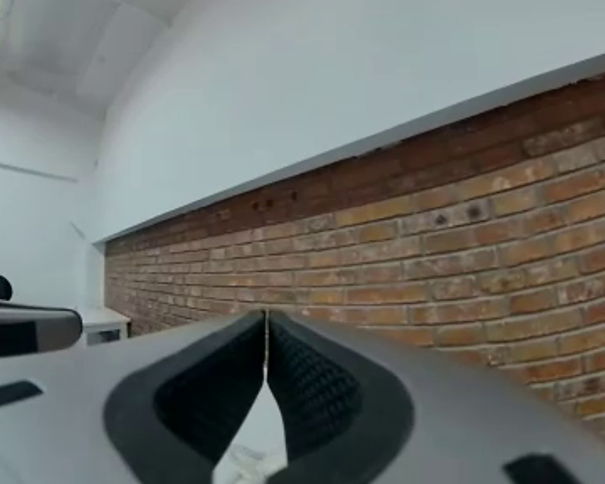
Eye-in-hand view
In the real scene, the spot at pixel (266, 299) and the spot at pixel (153, 326) are separated by 41 inches, point to point.
The distance between the lens and the spot at pixel (476, 64) is 17 inches.
Compared with the spot at pixel (266, 299), the spot at pixel (153, 326) is farther from the lens by 21 inches.
From the look of it, the spot at pixel (358, 26) is 23 inches from the camera.
The camera's distance to the spot at pixel (110, 98) comes out to 86 inches.
The distance from the camera to the spot at pixel (34, 163) is 69 inches.
